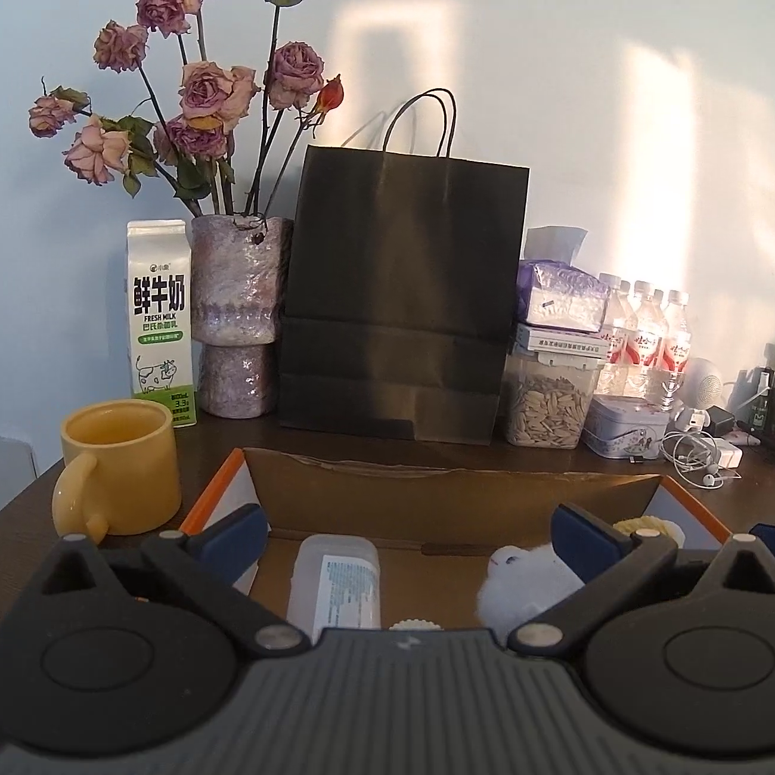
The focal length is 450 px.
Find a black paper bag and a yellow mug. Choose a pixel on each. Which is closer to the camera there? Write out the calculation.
Black paper bag: at (401, 298), depth ≈ 48.8 cm
Yellow mug: at (121, 465), depth ≈ 25.9 cm
Comparison: 25.9 < 48.8
Closer: yellow mug
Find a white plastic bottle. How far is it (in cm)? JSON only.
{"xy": [335, 587], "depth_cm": 18.5}
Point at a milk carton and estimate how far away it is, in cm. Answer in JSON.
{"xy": [162, 322], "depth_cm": 42.1}
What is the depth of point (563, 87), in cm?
50.2
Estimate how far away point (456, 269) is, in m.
0.477
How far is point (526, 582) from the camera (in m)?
0.202
